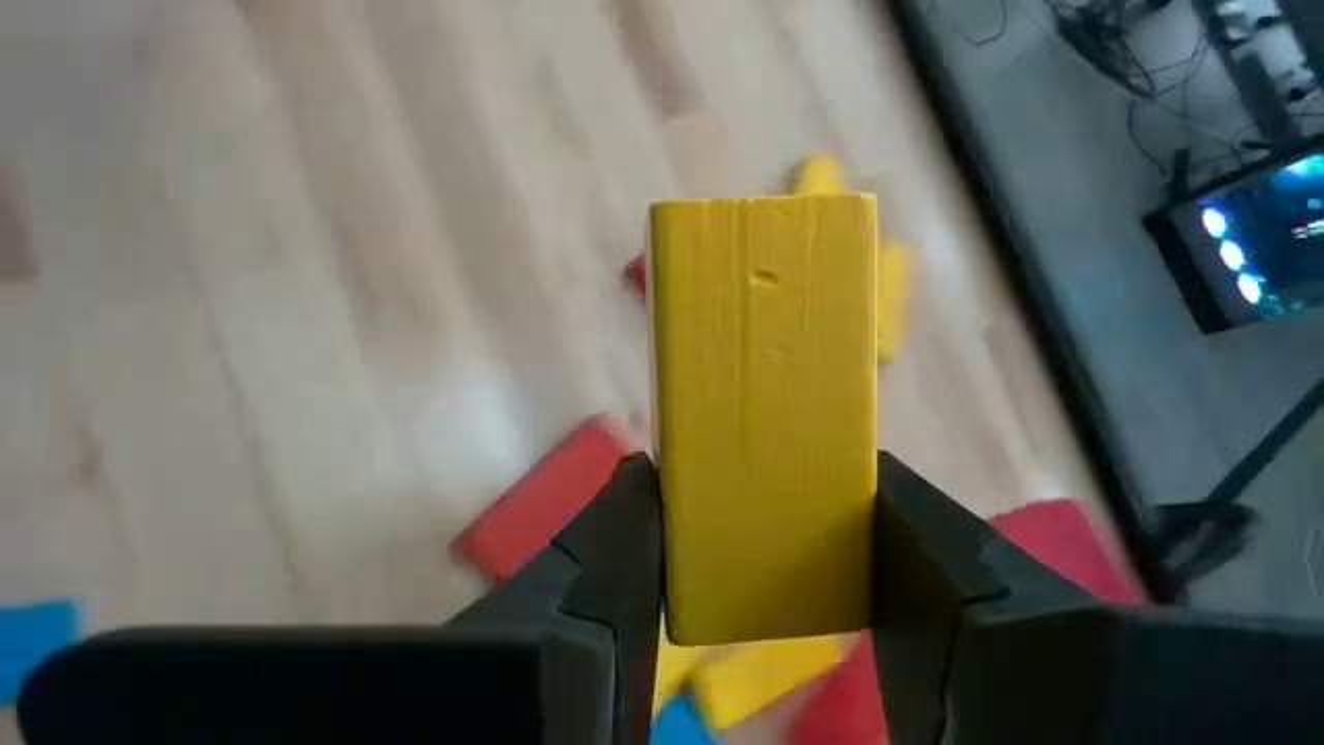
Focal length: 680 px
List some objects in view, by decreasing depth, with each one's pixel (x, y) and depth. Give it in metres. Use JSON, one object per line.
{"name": "red block", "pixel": [847, 706], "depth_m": 0.298}
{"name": "red block", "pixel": [536, 508], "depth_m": 0.267}

